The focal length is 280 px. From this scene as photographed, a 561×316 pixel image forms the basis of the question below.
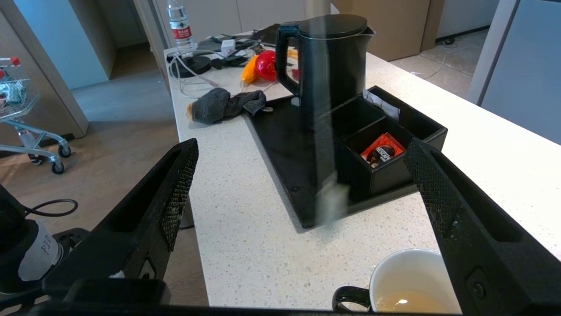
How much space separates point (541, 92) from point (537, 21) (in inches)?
11.83

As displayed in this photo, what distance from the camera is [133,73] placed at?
11.306 ft

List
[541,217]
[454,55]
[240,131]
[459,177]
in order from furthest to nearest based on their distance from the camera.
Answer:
[454,55] → [240,131] → [541,217] → [459,177]

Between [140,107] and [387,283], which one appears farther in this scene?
[140,107]

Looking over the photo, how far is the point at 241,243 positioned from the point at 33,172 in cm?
249.5

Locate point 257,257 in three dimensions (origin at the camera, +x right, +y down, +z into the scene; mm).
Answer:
(-31, 128, 369)

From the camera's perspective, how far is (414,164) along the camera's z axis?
116 millimetres

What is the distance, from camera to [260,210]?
16.96 inches

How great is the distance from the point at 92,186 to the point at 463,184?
2215 mm

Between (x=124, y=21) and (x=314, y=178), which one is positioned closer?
(x=314, y=178)

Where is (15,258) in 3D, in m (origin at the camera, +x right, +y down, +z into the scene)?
(-0.362, 0.135, 0.383)

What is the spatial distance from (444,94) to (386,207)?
1.187 ft

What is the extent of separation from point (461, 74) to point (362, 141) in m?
2.220

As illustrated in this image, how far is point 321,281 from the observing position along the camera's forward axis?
1.098 ft

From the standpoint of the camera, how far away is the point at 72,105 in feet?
7.382

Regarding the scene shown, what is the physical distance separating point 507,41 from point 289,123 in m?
1.366

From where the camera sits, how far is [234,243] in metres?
0.390

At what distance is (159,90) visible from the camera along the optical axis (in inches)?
114.66

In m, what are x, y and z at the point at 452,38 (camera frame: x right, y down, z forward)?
(1.631, -1.148, 2.636)

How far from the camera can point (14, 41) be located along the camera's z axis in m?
1.811

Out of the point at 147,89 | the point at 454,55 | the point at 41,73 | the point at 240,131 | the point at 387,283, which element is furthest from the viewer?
the point at 147,89

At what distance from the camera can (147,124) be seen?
7.858 ft

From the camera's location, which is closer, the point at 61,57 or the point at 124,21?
the point at 61,57
